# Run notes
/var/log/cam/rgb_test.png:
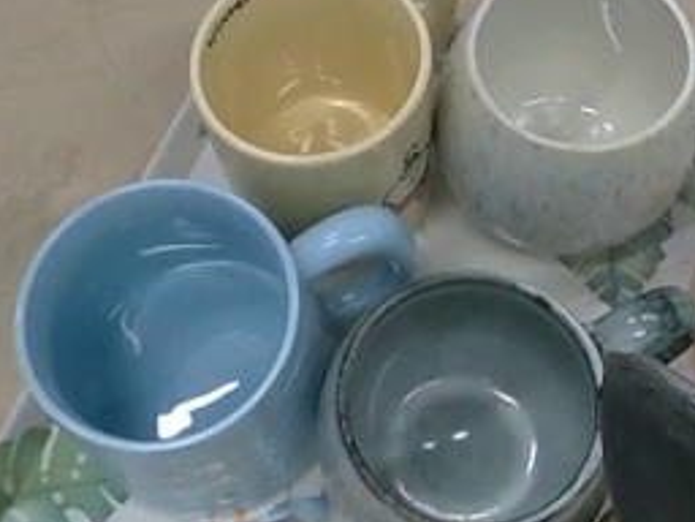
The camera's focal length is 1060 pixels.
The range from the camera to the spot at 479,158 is 0.36 m.
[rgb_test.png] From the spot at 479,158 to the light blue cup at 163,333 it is 0.14 m.
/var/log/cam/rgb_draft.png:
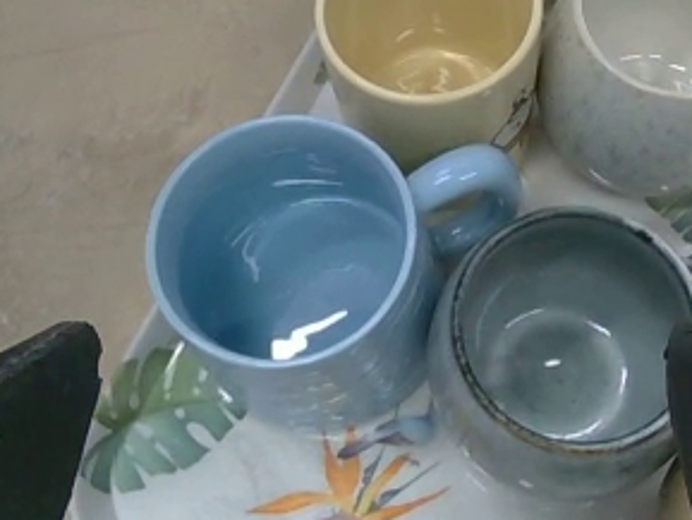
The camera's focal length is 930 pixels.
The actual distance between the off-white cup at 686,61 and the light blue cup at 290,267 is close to 0.18 m.
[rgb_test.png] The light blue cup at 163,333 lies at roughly 0.40 m from the camera.
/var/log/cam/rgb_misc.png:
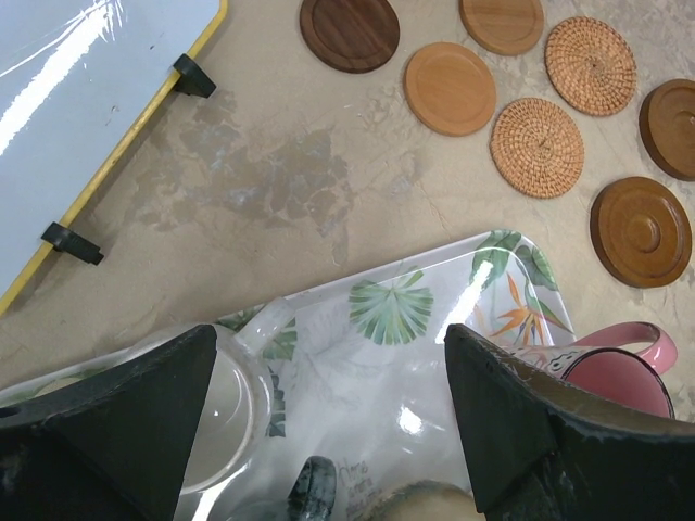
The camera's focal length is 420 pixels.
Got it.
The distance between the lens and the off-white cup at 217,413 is 0.22 m.
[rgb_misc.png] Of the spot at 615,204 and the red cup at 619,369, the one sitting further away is the spot at 615,204.
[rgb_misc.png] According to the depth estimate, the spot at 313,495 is 0.23 m from the camera.
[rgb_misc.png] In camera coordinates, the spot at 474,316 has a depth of 0.36 m.
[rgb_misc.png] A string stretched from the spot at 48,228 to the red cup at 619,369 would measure 0.36 m.
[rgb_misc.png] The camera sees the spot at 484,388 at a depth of 0.11 m.
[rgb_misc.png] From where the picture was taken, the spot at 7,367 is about 0.28 m away.
